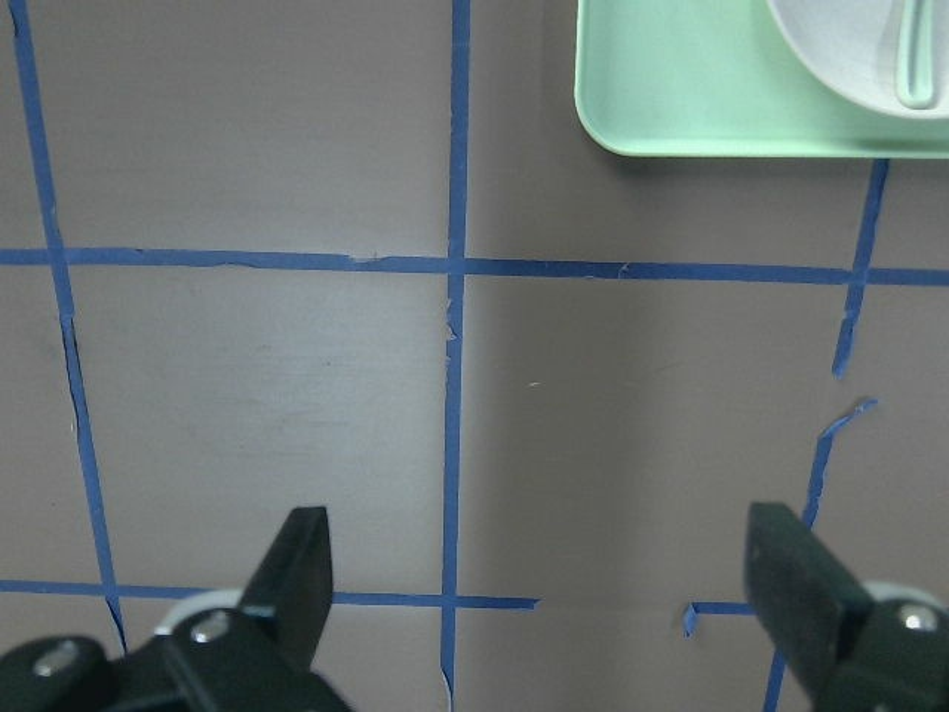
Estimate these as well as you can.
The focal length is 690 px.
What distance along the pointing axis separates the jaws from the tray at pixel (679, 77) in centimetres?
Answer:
25.5 cm
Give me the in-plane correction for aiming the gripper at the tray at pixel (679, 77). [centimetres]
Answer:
right: 8.8 cm; up: 14.0 cm
